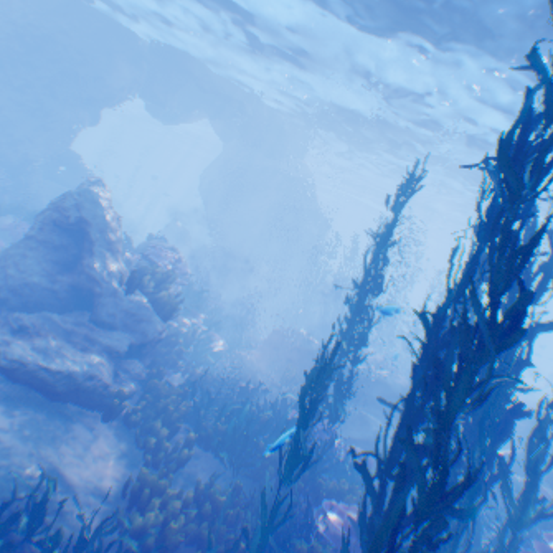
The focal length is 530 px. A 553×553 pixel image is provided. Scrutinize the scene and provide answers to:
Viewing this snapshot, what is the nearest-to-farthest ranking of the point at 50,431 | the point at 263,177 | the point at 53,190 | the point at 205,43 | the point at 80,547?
the point at 80,547 → the point at 50,431 → the point at 205,43 → the point at 53,190 → the point at 263,177

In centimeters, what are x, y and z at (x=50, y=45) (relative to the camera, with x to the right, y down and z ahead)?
(-1184, -1218, 2626)

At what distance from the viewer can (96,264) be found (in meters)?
12.9

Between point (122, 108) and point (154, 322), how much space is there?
58924mm

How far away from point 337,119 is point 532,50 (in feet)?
86.9

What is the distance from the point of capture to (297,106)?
30.8 metres

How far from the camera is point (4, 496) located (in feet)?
27.3

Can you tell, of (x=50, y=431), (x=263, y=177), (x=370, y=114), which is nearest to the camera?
(x=50, y=431)

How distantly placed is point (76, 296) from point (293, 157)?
2688 centimetres

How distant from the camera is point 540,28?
42.4 ft

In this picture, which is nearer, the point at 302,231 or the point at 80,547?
the point at 80,547

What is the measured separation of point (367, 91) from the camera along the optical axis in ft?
76.3

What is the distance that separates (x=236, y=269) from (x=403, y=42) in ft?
69.2

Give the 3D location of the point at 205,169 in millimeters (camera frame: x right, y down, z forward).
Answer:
(-5313, -8321, 39239)

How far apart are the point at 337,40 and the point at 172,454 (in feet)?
49.5

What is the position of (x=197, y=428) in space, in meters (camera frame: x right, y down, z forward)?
(-1.62, 3.00, 11.77)

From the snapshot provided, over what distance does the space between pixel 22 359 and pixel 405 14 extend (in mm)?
13456

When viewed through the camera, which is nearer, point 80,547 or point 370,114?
point 80,547

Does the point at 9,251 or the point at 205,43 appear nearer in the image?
the point at 9,251

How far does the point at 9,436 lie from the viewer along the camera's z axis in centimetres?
908

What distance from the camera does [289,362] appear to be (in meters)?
18.9

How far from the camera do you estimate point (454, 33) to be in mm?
14867

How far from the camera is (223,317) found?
2479 centimetres
